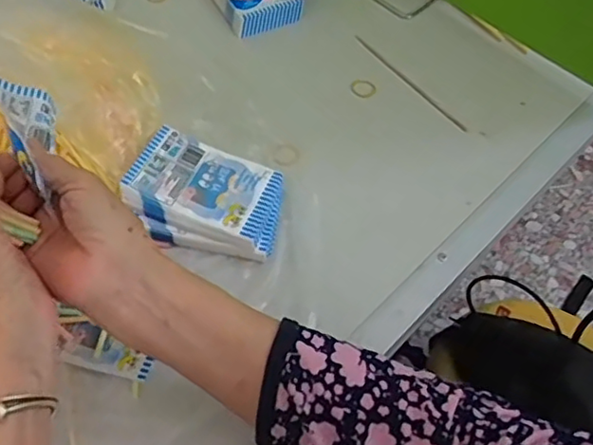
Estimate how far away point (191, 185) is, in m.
0.457
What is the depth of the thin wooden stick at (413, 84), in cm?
57.2
